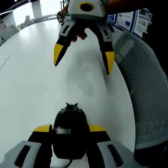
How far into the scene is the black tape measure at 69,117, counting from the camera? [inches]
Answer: 3.5 inches
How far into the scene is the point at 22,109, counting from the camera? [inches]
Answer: 5.6 inches
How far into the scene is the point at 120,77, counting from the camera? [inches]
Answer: 9.2 inches
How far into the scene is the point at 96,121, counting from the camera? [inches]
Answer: 6.0 inches
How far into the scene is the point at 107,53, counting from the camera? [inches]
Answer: 5.6 inches
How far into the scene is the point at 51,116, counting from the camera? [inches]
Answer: 5.9 inches
